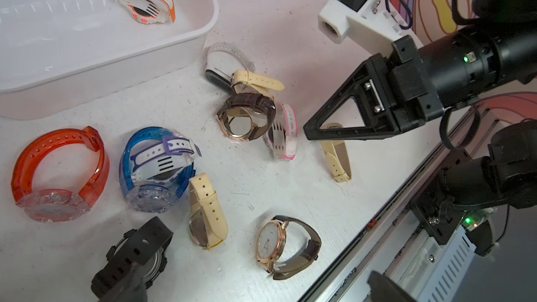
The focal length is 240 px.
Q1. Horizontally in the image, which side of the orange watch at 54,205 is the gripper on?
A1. right

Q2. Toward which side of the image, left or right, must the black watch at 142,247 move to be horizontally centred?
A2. right

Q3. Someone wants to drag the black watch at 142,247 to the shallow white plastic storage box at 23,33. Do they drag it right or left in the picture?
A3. left

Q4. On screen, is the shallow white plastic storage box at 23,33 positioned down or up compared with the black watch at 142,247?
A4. up

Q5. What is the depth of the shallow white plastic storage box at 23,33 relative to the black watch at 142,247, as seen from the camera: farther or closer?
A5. farther

